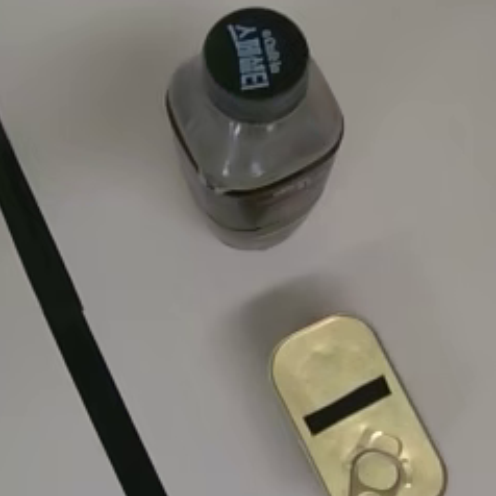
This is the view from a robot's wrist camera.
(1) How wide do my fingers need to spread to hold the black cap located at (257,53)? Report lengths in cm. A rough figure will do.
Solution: It measures about 4 cm.
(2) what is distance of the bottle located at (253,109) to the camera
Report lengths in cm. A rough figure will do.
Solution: It's about 30 cm away.
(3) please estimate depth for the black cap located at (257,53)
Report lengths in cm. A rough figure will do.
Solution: That's 30 cm.
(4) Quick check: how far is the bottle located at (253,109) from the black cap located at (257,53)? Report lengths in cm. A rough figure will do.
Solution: Estimated: 2 cm.
